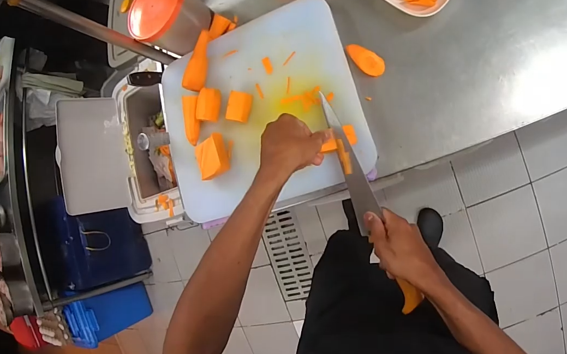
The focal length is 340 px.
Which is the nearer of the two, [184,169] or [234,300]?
[234,300]

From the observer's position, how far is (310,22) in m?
0.55

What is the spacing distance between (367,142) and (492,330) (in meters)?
0.34

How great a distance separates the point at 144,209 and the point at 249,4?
0.68 metres

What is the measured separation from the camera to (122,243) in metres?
1.69

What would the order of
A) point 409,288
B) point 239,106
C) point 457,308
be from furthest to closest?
point 239,106 > point 409,288 > point 457,308

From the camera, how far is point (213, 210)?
646 millimetres

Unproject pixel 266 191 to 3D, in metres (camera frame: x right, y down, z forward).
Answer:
(-0.020, 0.018, 0.410)

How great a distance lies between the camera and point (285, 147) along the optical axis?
0.43 meters

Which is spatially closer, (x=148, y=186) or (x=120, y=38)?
(x=120, y=38)

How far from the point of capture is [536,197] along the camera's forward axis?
3.564 ft

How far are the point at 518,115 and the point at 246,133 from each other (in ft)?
1.56

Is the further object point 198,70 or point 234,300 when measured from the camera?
point 198,70

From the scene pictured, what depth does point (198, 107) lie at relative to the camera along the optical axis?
23.78 inches

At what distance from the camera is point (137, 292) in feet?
6.05

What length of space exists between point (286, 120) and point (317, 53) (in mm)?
160

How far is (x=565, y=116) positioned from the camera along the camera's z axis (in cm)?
98.7

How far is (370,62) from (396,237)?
0.29m

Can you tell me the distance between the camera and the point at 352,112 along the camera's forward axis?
526 millimetres

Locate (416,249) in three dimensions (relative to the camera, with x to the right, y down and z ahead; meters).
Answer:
(0.171, 0.100, 0.413)

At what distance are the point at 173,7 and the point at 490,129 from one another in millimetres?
599

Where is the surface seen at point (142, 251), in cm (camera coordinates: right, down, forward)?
(-85.9, 46.6, 187.1)

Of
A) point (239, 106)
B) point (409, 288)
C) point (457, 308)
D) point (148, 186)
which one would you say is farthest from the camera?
point (148, 186)
